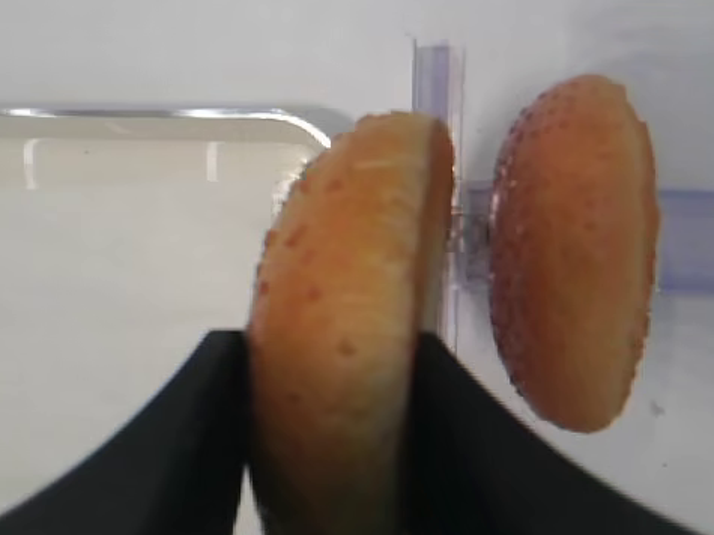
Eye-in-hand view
> What is the distance between the camera and the top bun seen at (341, 344) (cm)? Digits only.
9.5
> Which has more distance from the camera: pixel (465, 212) or pixel (528, 439)?
pixel (465, 212)
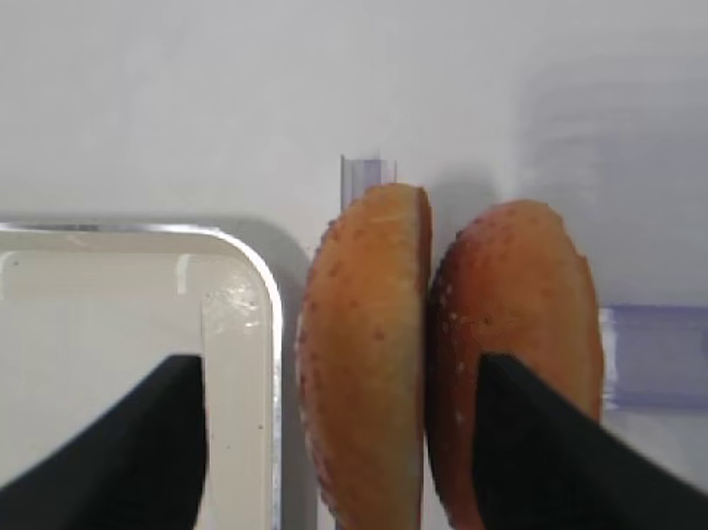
> What is the distance between the camera and the white tray seen at (242, 322) (cm)? Digits only.
25.4
> Which has more distance from the camera: pixel (585, 417) or pixel (227, 412)?
pixel (227, 412)
